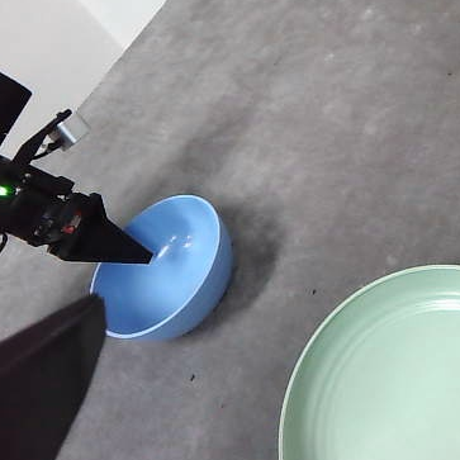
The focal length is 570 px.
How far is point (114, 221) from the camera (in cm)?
64.6
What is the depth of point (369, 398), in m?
0.381
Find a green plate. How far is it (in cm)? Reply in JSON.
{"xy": [415, 383], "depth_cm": 37.6}
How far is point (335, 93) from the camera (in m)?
0.599
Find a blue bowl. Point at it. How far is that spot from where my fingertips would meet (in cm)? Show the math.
Where the fingertips would meet: pixel (318, 310), depth ≈ 12.3 cm
Blue bowl: pixel (156, 300), depth ≈ 51.6 cm
Ahead = object depth - fingertip depth = 51.6 - 12.3 = 39.3 cm
Right of the fingertips ≈ -14.3 cm
Down from the fingertips ≈ 8.6 cm
Total distance = √(ahead² + right² + down²) = √(39.3² + (-14.3)² + 8.6²) = 42.7 cm
